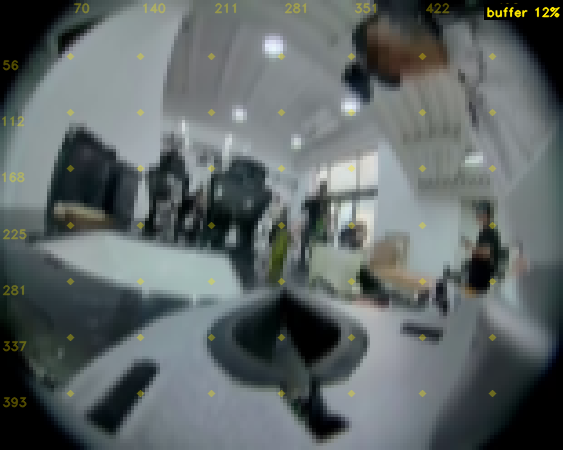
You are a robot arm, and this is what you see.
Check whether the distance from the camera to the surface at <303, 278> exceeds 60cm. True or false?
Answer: false
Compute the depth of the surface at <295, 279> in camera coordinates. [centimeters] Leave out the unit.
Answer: 34.7
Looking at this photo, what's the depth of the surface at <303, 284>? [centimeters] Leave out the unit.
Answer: 32.6
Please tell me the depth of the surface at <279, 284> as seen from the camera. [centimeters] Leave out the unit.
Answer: 29.8
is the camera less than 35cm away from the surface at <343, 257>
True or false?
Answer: true
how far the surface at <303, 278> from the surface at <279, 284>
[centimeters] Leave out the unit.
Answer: 10.3
